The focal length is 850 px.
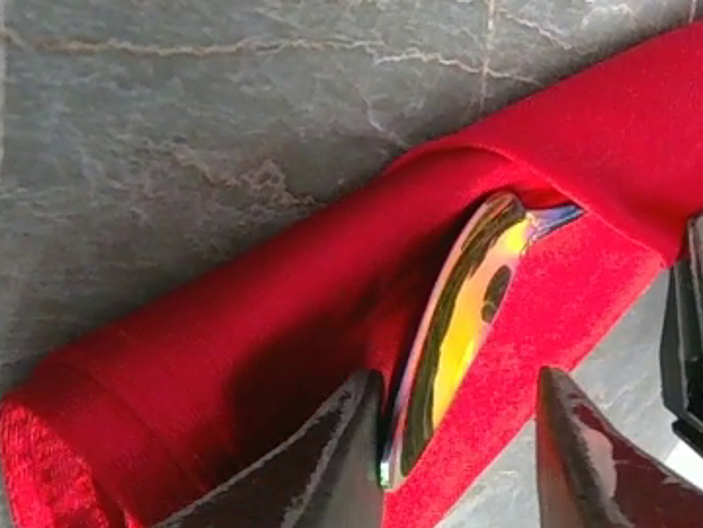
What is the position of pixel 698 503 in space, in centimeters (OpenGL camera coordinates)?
(3.6, -2.5, -8.4)

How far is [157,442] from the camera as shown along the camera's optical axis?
10.9cm

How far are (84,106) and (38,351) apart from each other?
0.04 m

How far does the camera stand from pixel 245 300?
0.12 meters

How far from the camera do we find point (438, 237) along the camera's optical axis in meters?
0.15

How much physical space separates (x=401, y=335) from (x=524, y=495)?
0.724 ft

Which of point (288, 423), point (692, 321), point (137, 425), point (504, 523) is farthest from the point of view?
point (504, 523)

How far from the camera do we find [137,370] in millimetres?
111

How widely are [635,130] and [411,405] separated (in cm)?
8.7

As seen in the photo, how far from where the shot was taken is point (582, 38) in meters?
0.18

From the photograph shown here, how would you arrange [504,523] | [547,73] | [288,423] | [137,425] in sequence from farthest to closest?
[504,523] > [547,73] > [288,423] > [137,425]

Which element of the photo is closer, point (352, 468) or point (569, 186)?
point (352, 468)

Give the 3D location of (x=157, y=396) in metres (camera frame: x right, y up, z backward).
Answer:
(-0.024, -0.017, -0.111)

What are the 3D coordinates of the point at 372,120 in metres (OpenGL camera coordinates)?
(0.004, 0.024, -0.144)

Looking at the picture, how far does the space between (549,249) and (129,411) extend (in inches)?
4.37

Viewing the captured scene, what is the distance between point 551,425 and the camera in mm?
125

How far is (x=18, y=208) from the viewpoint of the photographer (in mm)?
108

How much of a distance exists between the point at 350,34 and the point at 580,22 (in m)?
0.07

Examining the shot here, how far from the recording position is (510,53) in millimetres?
162

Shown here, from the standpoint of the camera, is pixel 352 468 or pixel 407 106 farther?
pixel 407 106

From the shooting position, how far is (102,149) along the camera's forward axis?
0.11 metres

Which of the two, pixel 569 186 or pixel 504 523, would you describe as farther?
pixel 504 523
